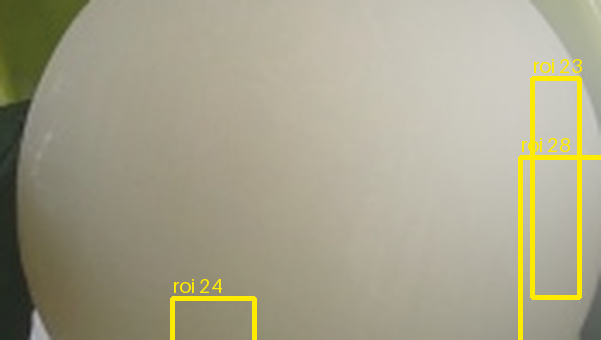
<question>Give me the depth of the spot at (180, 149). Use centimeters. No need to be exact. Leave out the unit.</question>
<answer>7</answer>
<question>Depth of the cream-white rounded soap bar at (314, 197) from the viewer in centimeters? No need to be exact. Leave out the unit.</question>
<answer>7</answer>
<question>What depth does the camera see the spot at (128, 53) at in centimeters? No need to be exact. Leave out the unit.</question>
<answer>7</answer>
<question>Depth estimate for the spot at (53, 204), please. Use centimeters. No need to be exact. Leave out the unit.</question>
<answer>7</answer>
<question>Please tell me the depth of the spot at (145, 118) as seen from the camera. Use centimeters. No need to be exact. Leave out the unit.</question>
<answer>7</answer>
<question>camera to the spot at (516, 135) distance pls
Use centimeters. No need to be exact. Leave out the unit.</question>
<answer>7</answer>
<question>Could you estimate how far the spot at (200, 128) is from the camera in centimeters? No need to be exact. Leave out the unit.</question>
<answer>7</answer>
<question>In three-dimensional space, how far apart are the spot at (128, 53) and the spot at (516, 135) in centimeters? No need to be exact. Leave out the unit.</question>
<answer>4</answer>
